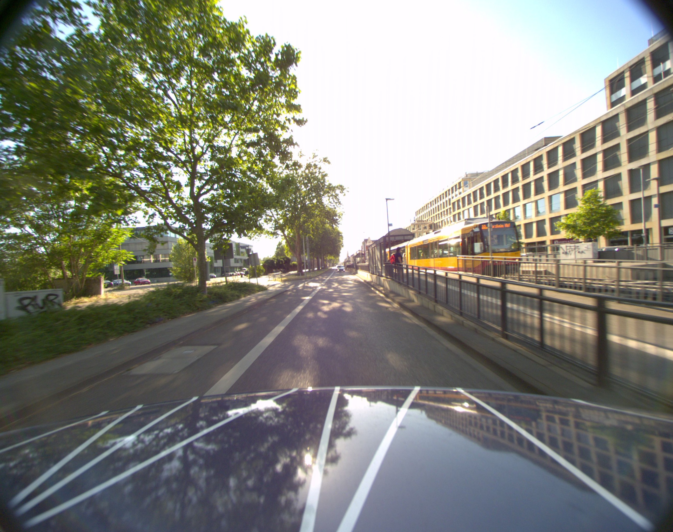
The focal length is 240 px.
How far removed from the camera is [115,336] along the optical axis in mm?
5800

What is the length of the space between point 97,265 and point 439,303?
78.4 feet

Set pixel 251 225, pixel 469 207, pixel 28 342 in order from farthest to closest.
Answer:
1. pixel 469 207
2. pixel 251 225
3. pixel 28 342

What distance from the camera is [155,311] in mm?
7509

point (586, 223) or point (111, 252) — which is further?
point (586, 223)

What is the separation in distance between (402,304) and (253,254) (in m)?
13.4

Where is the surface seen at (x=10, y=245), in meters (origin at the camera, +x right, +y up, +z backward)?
(-18.95, 1.32, -13.70)

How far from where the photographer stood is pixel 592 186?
3351 cm

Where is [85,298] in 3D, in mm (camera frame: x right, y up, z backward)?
(-17407, -2017, -16292)

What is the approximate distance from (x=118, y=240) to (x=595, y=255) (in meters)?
34.5

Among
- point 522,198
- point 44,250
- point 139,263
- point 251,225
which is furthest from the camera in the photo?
point 139,263

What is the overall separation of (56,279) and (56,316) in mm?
17307

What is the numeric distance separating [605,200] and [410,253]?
98.5 ft

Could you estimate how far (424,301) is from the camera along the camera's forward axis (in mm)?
7585

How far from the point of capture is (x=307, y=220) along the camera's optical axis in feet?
100

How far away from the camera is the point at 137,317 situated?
21.6 ft

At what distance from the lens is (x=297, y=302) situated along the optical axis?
10974mm

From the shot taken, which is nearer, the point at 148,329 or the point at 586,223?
the point at 148,329

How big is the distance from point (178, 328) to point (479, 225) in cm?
1427

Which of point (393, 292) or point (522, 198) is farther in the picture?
point (522, 198)

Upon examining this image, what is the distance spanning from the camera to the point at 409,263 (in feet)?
81.9

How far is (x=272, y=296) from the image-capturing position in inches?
513

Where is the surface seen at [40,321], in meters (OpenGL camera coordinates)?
(-7.07, -1.26, -5.62)
